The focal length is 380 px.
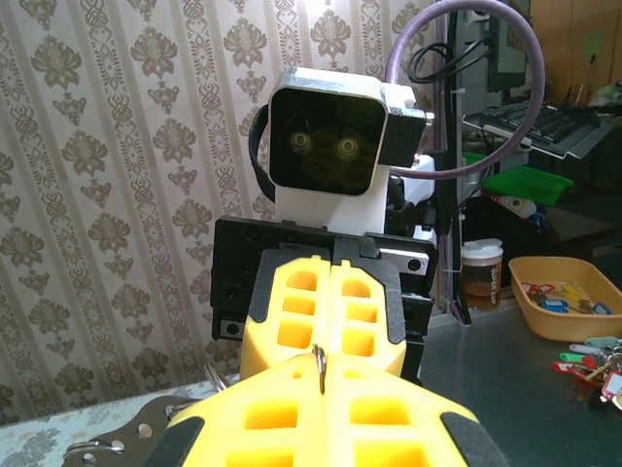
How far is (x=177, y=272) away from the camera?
0.690 meters

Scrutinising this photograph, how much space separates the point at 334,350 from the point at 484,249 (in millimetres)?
742

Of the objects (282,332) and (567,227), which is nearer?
(282,332)

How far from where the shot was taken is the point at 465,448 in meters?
0.055

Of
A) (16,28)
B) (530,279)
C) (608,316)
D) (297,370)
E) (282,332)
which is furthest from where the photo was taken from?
(530,279)

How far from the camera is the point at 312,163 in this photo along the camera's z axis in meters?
0.153

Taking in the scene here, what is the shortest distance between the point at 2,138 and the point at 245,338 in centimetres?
67.5

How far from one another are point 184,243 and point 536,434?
0.616m

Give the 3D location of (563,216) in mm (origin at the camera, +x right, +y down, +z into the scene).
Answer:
(886, -63, 1335)

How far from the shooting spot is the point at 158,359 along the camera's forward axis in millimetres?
736

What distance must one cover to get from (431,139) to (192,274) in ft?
1.670

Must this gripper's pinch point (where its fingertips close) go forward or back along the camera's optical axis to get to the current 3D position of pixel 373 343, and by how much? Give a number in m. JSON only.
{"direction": "forward", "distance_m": 0.023}

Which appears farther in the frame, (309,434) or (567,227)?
(567,227)

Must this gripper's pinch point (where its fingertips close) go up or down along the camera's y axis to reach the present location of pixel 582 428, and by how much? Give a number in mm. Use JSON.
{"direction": "down", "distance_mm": 228}

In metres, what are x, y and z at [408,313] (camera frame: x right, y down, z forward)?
(0.044, 0.037, 0.175)

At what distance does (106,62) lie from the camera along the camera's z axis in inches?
22.49

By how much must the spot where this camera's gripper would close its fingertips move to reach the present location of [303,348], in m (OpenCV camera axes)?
(-0.005, 0.000, 0.019)

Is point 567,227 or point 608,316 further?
point 567,227

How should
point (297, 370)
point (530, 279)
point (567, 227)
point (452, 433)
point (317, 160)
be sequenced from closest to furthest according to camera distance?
point (452, 433)
point (297, 370)
point (317, 160)
point (530, 279)
point (567, 227)

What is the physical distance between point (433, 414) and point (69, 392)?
86.8cm

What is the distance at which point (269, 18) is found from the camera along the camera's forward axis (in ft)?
1.953

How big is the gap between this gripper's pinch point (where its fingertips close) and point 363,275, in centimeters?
5.2

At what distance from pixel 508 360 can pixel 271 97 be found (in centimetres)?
67.4

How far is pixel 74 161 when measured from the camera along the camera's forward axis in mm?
604

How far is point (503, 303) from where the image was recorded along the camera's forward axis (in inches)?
31.89

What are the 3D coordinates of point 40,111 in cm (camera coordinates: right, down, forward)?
(-42.0, -18.8, 57.4)

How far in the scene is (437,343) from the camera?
0.716 m
